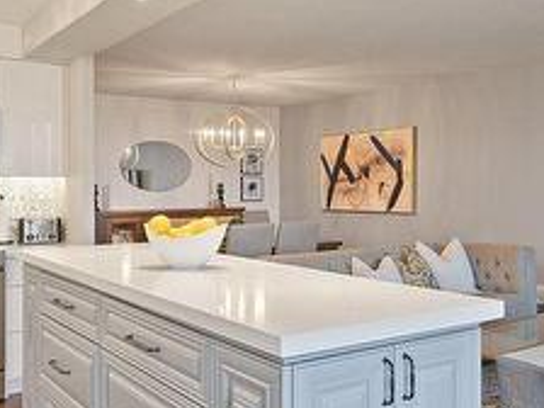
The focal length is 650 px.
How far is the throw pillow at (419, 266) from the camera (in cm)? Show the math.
Edges: (414, 245), (428, 287)
Actual size ≈ 33.4 cm
Size in the image = √((428 − 414)² + (287 − 245)²) = 44 px
Depth = focal length × actual size ÷ size in the image = 650 × 33.4 ÷ 44 = 493.4 cm
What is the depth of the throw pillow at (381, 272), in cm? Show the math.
Edges: (350, 271), (401, 271)
Actual size ≈ 34.0 cm
Size in the image = 401 − 350 = 51 px
Depth = focal length × actual size ÷ size in the image = 650 × 34.0 ÷ 51 = 433.3 cm
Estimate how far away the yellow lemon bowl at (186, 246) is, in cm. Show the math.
Edges: (148, 246), (226, 233)
Actual size ≈ 29.7 cm
Size in the image = √((226 − 148)² + (246 − 233)²) = 79 px
Depth = focal length × actual size ÷ size in the image = 650 × 29.7 ÷ 79 = 244.4 cm
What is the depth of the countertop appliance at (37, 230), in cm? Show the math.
Edges: (16, 231), (63, 230)
Actual size ≈ 32.9 cm
Size in the image = √((63 − 16)² + (231 − 230)²) = 47 px
Depth = focal length × actual size ÷ size in the image = 650 × 32.9 ÷ 47 = 455.0 cm
